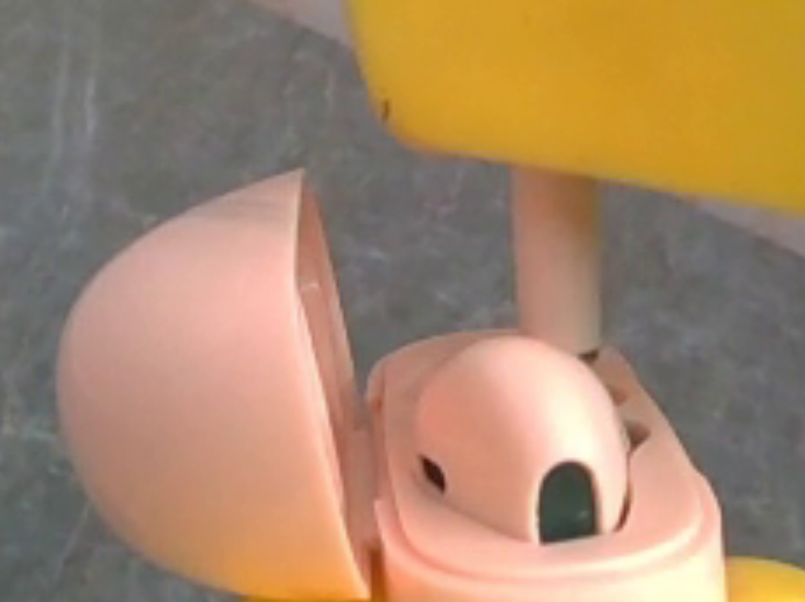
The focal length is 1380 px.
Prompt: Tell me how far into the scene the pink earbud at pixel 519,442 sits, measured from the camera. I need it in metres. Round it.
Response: 0.08

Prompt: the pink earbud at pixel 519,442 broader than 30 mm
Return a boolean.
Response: False

